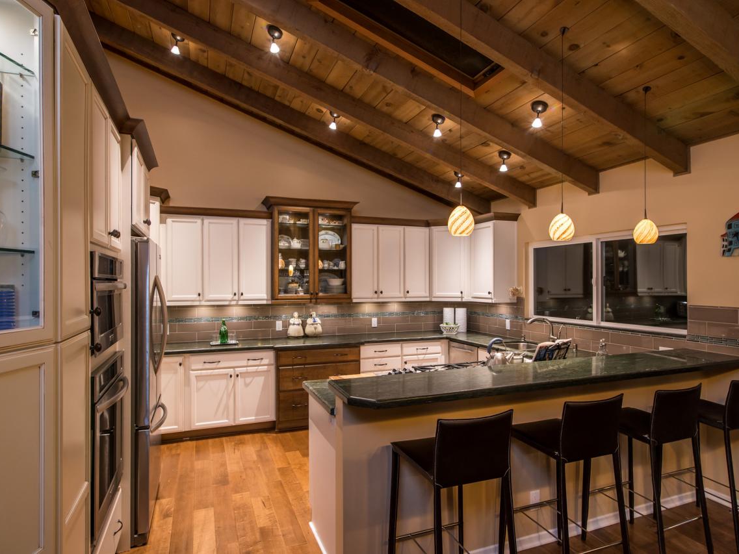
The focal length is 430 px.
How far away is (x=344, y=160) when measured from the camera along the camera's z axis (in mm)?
5246

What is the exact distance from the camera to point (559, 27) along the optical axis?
241 centimetres

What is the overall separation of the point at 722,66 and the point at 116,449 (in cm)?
360

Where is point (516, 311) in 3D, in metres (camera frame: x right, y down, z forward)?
(1.66, 0.39, 4.86)

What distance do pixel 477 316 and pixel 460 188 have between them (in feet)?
5.73

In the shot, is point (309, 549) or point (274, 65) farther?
point (274, 65)

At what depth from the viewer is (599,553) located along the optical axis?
243 centimetres

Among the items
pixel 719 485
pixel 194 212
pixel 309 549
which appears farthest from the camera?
pixel 194 212

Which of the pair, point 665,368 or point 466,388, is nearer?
point 466,388

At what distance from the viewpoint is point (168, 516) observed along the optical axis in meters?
2.86

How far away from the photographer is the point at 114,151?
2112 millimetres

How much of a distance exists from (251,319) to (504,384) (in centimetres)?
334

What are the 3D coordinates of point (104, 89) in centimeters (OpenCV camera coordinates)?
(-118, -83, 191)

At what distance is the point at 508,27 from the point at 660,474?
2.62m

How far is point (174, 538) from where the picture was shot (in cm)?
261

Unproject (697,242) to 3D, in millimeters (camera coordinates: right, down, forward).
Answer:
(2355, -247, 3084)

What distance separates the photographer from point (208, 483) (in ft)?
10.8

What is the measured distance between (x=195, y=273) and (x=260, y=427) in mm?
1704

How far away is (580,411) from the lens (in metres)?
2.07

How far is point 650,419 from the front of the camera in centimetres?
246

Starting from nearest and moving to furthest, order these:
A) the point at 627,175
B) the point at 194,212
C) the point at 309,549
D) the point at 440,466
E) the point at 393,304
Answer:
1. the point at 440,466
2. the point at 309,549
3. the point at 627,175
4. the point at 194,212
5. the point at 393,304

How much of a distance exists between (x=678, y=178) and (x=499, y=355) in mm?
1869

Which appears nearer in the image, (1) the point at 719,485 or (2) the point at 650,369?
(2) the point at 650,369
